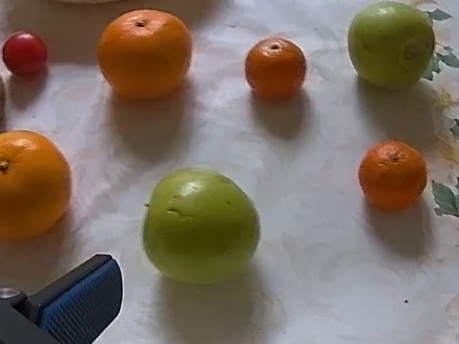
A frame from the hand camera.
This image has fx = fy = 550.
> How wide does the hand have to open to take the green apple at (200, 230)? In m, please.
0.052
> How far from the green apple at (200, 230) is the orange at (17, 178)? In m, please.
0.096
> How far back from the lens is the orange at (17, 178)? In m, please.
0.239
